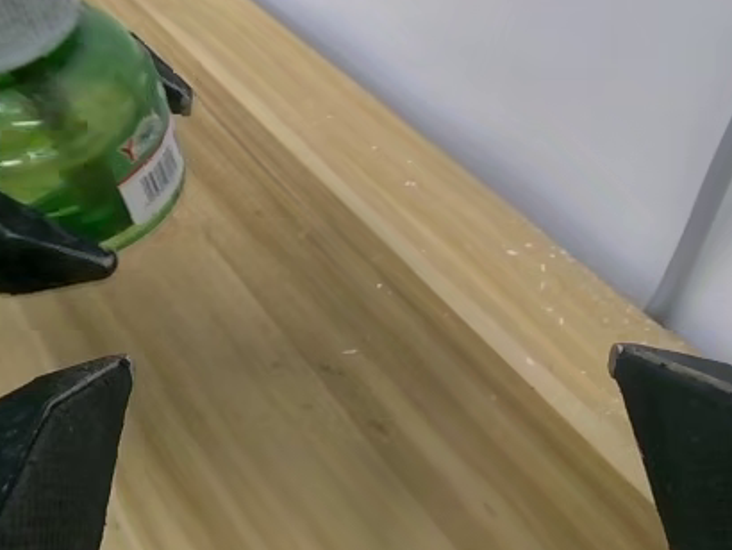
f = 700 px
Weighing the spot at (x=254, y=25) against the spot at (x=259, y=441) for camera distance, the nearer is the spot at (x=259, y=441).
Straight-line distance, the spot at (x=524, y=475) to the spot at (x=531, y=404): 2.6 cm.
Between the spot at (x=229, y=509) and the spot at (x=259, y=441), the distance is 2.5 cm.
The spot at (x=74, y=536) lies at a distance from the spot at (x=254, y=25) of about 36.8 cm.
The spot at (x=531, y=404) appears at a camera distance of 23.7 cm.
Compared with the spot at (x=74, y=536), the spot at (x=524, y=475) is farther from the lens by 14.7 cm.
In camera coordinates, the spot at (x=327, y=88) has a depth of 35.5 cm.
